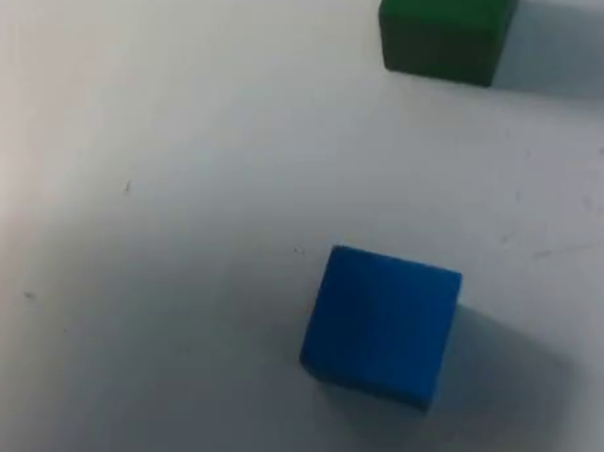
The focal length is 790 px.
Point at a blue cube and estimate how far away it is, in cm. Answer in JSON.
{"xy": [377, 335], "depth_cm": 30.8}
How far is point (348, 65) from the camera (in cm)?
39.6
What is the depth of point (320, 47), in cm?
40.3
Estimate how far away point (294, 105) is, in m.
0.40
